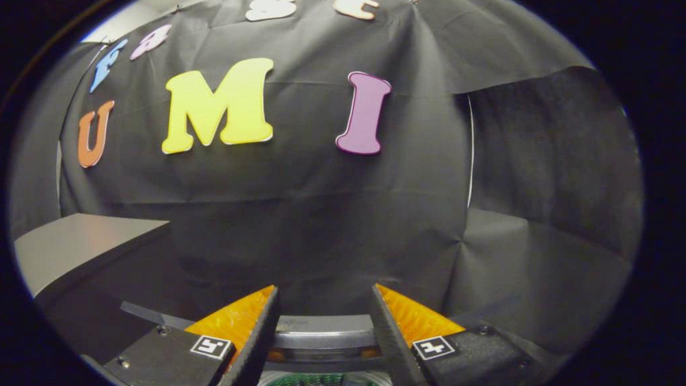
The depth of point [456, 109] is 21.7 inches.
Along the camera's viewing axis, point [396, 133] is 23.8 inches out.
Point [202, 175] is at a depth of 19.9 inches.
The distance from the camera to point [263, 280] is 23.5 inches.
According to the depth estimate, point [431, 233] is 23.6 inches from the camera.
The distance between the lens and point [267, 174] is 21.7 inches.
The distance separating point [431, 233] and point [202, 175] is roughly 27.3 inches.
